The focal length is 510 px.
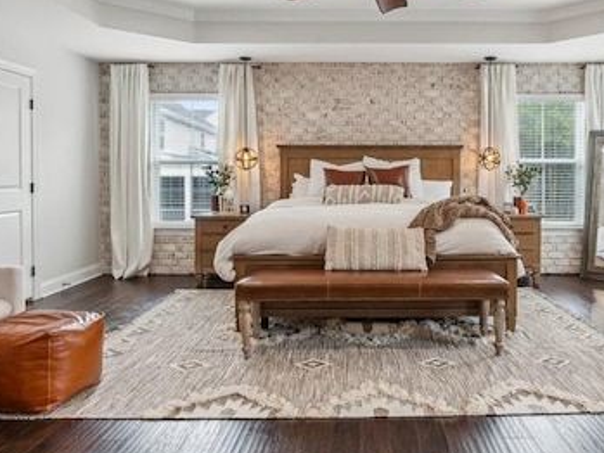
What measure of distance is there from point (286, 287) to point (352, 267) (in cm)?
57

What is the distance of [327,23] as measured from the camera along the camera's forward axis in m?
5.21

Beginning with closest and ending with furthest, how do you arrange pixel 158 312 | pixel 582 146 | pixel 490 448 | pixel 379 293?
pixel 490 448 → pixel 379 293 → pixel 158 312 → pixel 582 146

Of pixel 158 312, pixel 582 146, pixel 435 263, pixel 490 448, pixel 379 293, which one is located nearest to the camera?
pixel 490 448

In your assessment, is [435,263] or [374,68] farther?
[374,68]

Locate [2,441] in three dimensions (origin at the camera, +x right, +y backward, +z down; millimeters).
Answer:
(-1336, -2663, 966)

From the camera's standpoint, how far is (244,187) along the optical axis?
629 centimetres

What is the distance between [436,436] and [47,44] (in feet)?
17.4

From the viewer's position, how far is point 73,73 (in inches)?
236

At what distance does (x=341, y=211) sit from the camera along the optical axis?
4403 millimetres

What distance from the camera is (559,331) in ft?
12.3

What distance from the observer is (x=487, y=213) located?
419cm

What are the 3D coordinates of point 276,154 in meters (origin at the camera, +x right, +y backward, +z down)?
(-0.29, -6.32, -0.90)

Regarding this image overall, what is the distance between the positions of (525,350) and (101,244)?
5.19 m

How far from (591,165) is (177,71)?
17.0ft

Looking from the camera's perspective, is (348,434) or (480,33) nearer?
(348,434)

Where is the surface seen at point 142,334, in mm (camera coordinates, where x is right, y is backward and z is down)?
(-1158, -4147, 791)

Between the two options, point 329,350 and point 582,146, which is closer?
point 329,350

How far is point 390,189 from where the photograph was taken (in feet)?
17.6

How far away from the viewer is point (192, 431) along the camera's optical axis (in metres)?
2.63

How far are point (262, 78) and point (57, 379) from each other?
429 cm

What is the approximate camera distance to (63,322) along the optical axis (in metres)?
3.04

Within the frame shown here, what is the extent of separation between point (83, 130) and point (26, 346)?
3985 millimetres
